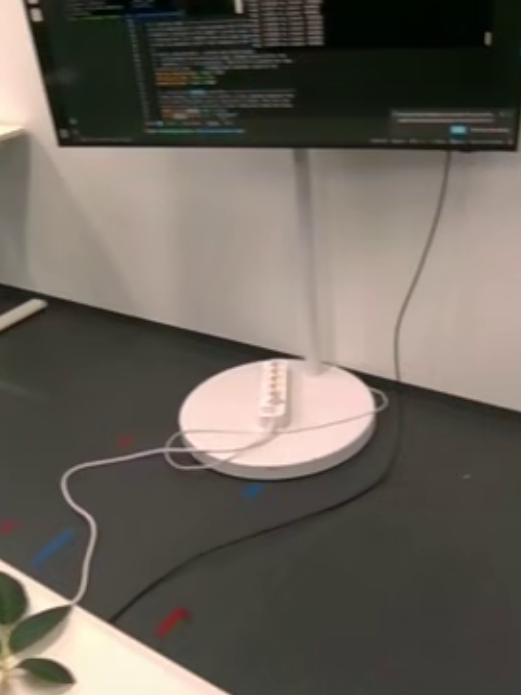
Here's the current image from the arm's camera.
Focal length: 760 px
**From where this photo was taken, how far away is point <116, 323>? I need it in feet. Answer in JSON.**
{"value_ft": 9.0}

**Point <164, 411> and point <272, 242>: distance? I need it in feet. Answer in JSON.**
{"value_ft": 1.9}

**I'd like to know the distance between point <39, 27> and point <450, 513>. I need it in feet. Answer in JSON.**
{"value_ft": 4.9}

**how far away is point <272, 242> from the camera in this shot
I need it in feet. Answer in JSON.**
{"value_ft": 7.3}

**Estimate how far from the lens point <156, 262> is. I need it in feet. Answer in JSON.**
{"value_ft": 8.3}

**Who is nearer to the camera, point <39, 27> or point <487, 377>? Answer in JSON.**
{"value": "point <39, 27>"}

